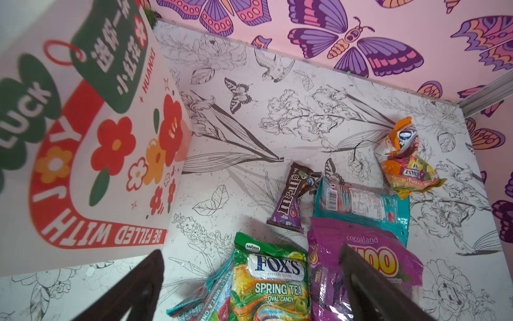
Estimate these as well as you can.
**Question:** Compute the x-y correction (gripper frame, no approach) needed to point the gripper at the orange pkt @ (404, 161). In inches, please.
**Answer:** right 11.3 and down 2.9

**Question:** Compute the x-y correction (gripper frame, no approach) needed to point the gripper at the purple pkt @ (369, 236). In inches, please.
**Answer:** right 6.5 and down 4.7

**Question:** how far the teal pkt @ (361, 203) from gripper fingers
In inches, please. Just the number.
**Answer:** 11.8

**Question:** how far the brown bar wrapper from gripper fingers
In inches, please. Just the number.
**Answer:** 8.9

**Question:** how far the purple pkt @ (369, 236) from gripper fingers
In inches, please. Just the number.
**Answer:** 9.4

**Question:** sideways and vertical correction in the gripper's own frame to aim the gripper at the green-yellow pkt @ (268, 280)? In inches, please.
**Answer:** right 0.9 and down 6.9

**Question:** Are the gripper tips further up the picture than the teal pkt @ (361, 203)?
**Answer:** no

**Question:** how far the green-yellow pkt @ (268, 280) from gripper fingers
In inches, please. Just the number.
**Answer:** 7.9

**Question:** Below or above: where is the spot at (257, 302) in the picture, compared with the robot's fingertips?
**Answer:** below

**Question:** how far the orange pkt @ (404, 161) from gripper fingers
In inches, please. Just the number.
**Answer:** 15.1

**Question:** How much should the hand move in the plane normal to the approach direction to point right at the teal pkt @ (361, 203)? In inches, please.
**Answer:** right 7.6 and down 4.9

